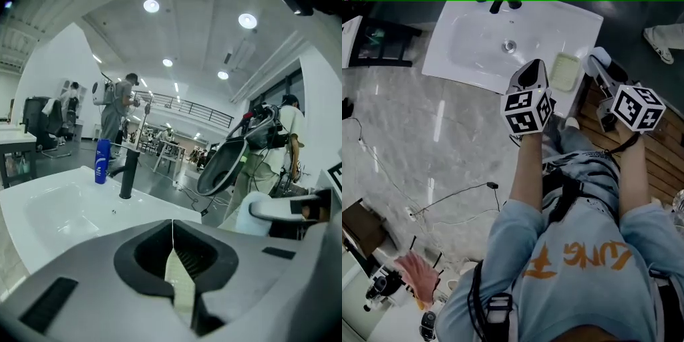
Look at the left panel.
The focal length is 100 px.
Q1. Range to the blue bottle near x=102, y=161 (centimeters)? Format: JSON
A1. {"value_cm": 33.7}

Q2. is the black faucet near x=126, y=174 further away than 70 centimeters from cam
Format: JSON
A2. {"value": false}

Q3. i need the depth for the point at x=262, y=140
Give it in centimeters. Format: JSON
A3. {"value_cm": 44.6}

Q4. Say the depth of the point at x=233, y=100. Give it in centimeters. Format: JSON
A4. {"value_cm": 448.9}

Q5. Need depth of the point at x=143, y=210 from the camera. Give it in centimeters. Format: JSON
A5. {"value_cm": 32.6}

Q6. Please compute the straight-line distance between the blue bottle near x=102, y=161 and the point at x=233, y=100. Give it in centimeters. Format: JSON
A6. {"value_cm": 690.1}

